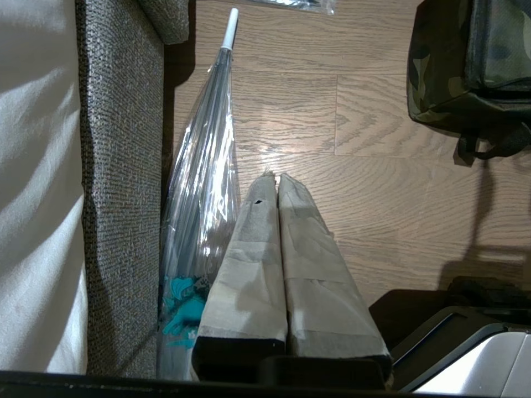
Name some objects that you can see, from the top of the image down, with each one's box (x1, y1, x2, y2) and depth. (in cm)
- gray fabric sofa: [76, 0, 189, 378], 31.1 cm
- clear plastic umbrella: [157, 9, 238, 380], 52.7 cm

